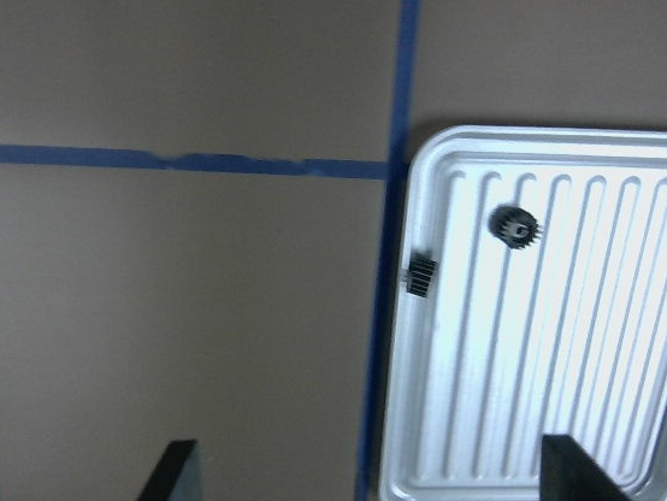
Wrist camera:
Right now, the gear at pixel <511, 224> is 0.19 metres from the gripper tips.
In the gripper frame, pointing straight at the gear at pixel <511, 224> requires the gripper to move up.
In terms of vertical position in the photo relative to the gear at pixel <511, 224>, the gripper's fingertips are further down.
